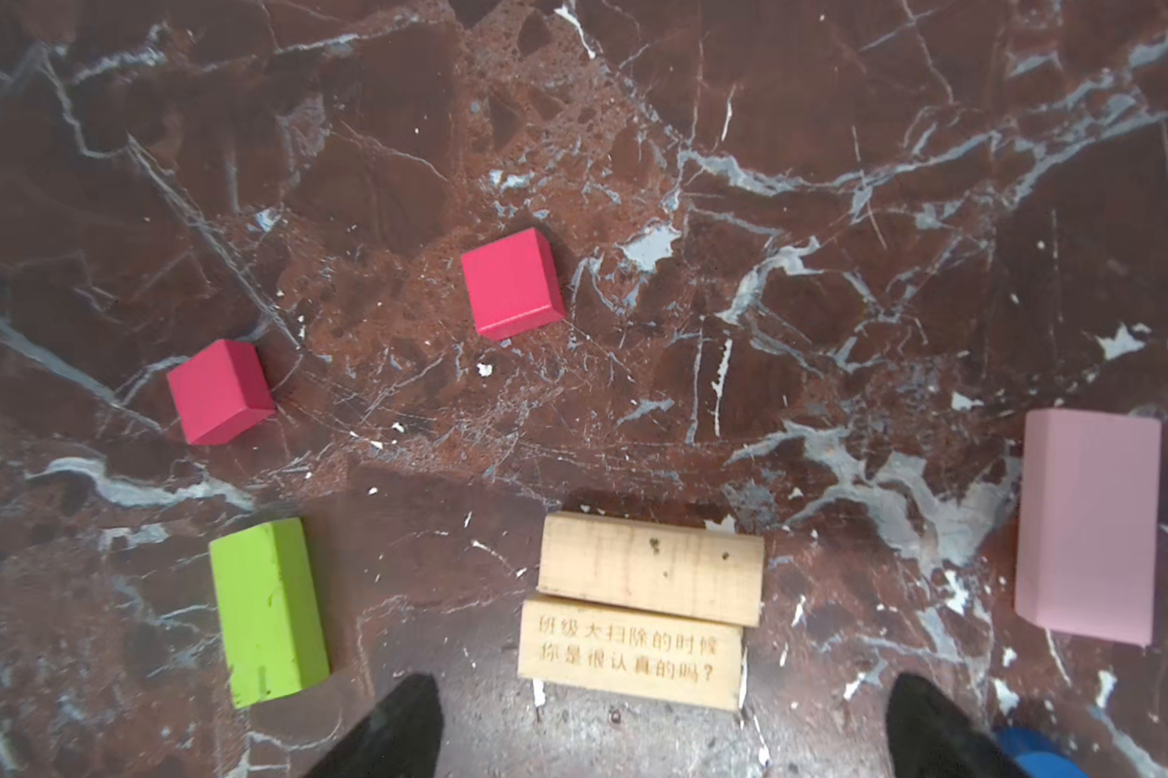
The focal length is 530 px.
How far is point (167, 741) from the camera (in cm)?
22.1
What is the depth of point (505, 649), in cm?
19.7
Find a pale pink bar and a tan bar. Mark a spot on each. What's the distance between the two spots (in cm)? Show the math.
Pale pink bar: pixel (1089, 512), depth ≈ 15.4 cm
Tan bar: pixel (685, 571), depth ≈ 17.3 cm
Offset in the image plane ≈ 11.8 cm
Depth offset = 17.3 − 15.4 = 1.9 cm
Straight-line distance = √(offset in the image plane² + depth offset²) = √(11.8² + 1.9²) = 12.0 cm
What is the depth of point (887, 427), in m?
0.180
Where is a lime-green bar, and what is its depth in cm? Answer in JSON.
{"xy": [261, 561], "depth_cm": 20.2}
